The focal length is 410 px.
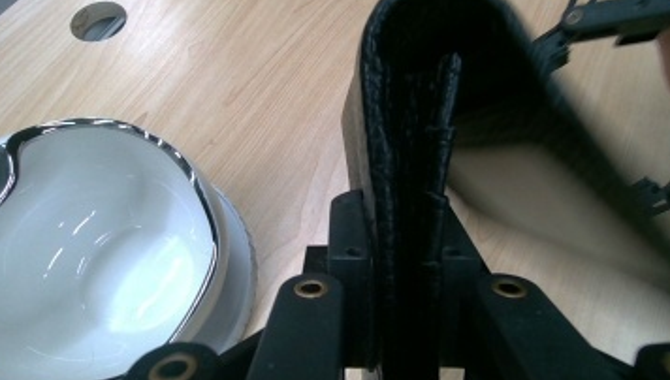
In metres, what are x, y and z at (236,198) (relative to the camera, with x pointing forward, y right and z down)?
(0.297, -0.071, 0.006)

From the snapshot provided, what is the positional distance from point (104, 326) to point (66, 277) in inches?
1.46

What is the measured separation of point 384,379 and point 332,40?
1.080 ft

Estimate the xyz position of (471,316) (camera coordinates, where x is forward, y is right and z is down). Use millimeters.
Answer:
(73, 25, 23)

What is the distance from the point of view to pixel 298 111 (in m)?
0.329

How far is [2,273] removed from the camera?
20.7cm

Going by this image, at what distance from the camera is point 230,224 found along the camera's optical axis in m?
0.272

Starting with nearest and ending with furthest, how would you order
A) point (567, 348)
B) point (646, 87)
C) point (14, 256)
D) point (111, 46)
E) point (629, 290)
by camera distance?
point (567, 348)
point (14, 256)
point (629, 290)
point (646, 87)
point (111, 46)

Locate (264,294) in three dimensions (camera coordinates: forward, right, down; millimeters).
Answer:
(267, -46, 68)

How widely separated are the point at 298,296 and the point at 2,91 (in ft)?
1.293

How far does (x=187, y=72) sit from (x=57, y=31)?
13.3cm

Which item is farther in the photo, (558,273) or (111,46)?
(111,46)

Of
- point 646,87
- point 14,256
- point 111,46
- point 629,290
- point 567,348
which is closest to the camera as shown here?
point 567,348

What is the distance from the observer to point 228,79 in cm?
34.5

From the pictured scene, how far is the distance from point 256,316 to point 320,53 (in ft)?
0.734

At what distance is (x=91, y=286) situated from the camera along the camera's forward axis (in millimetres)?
253

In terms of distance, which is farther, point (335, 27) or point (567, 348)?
point (335, 27)

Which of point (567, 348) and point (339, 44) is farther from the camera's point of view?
point (339, 44)

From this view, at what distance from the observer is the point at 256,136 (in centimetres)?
32.0

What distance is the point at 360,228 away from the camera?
92 millimetres

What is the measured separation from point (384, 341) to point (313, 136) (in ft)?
0.826

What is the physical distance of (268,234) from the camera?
0.285 meters

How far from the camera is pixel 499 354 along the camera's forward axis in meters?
0.061
